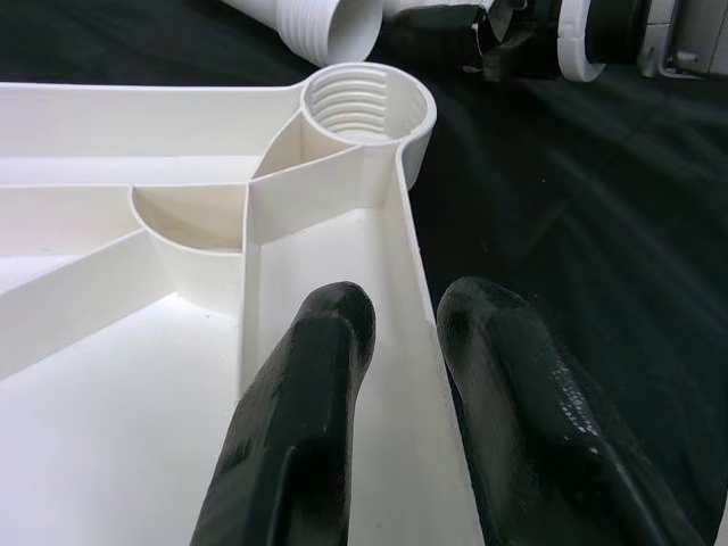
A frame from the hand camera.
What's the distance from my viewpoint to the surface at (545, 276)?
=> 185 millimetres
Give me the range from the camera to the surface at (497, 246).
=> 190 millimetres
In terms of depth, which comes first from the camera: the surface at (63, 47) or the surface at (233, 257)?
=> The surface at (233, 257)
Find the depth of the surface at (510, 102).
=> 251 millimetres
Which is farther out, the surface at (109, 178) or the surface at (584, 71)?
=> The surface at (584, 71)
